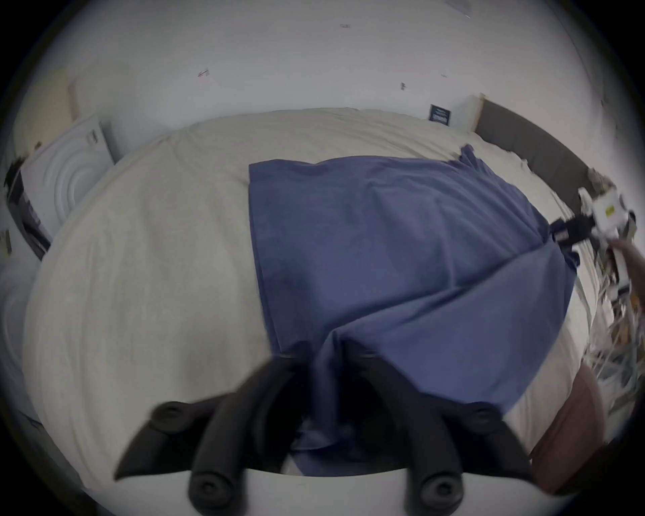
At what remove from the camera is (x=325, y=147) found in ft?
1.00

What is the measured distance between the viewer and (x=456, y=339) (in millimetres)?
134

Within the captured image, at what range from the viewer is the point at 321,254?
0.578 ft

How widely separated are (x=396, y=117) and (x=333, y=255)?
84.9 cm

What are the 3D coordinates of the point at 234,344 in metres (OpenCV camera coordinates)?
(-0.059, 0.057, 0.111)

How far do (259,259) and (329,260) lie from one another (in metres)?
0.06

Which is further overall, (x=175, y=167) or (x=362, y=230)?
(x=175, y=167)

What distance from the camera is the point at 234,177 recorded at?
232 mm

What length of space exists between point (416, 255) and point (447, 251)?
0.05 m

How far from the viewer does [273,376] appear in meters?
0.07

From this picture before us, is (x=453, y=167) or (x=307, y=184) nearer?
(x=307, y=184)

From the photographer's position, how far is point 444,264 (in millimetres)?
178

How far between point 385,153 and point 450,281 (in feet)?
0.86

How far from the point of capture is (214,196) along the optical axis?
0.20 m

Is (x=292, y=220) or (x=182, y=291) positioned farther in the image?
(x=292, y=220)

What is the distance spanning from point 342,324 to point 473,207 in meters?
0.29

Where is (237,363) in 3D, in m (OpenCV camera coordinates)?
(-0.055, 0.068, 0.103)

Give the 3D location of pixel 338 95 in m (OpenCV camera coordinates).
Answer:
(0.073, -0.788, 0.706)

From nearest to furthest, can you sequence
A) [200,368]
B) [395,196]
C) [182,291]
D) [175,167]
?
[200,368]
[182,291]
[395,196]
[175,167]

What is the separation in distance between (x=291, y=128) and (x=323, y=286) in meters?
0.42

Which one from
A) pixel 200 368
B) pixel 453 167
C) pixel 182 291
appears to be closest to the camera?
pixel 200 368

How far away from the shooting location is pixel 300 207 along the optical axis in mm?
212

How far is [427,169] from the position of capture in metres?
0.30
